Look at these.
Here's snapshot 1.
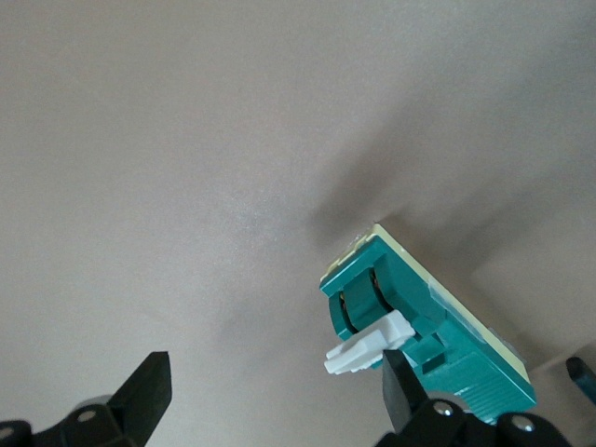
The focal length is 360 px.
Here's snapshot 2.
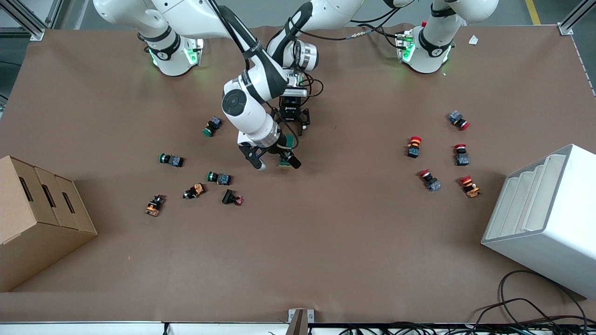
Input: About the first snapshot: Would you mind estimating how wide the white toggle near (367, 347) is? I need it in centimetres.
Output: 1.5
